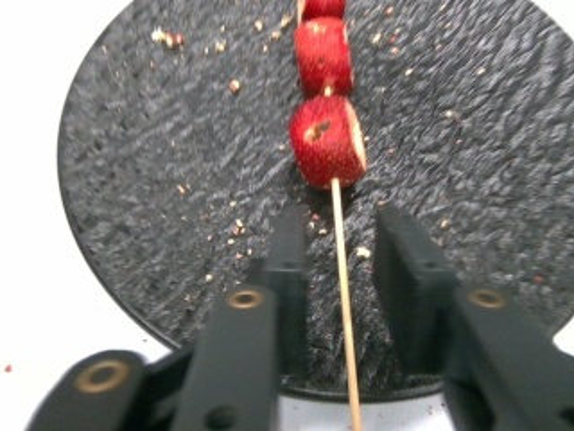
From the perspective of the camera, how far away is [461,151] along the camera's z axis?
15.2 centimetres

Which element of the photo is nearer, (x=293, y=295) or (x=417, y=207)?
(x=293, y=295)

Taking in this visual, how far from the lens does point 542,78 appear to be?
157 millimetres

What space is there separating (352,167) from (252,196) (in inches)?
1.70

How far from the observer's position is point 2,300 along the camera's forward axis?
5.53 inches

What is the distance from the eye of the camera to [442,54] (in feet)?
0.566

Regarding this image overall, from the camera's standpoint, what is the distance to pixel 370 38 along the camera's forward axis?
179 millimetres

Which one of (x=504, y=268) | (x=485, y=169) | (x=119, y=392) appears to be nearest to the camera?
(x=119, y=392)

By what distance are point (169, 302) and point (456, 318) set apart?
0.270 ft

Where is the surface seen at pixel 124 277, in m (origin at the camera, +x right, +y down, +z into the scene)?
(-0.049, 0.019, 0.120)

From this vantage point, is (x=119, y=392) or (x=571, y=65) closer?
(x=119, y=392)

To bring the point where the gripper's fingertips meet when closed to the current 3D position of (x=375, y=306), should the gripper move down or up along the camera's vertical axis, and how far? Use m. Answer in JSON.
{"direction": "down", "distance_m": 0.021}

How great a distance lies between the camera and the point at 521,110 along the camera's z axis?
15.4cm

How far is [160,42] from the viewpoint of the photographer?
0.554ft

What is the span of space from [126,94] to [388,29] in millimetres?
120

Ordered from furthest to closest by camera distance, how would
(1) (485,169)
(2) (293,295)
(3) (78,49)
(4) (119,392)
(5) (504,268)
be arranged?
(3) (78,49), (1) (485,169), (5) (504,268), (2) (293,295), (4) (119,392)

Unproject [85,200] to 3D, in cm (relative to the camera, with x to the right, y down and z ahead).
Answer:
(-6.7, -0.5, 13.2)

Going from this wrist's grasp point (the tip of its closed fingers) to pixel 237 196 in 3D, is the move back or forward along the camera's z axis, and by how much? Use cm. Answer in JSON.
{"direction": "forward", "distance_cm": 3.1}

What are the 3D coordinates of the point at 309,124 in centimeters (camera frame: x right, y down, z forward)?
(0.7, -2.7, 11.7)

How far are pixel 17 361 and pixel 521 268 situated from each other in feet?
0.556

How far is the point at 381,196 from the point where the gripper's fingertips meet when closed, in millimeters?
41

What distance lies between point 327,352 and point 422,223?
5.9 centimetres

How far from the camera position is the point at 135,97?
0.514ft

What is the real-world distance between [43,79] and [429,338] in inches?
7.80

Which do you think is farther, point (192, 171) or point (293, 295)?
point (192, 171)

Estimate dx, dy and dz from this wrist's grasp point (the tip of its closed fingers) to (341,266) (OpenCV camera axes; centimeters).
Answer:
(0.3, 0.8, 0.7)

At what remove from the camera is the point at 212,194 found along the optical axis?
143 millimetres
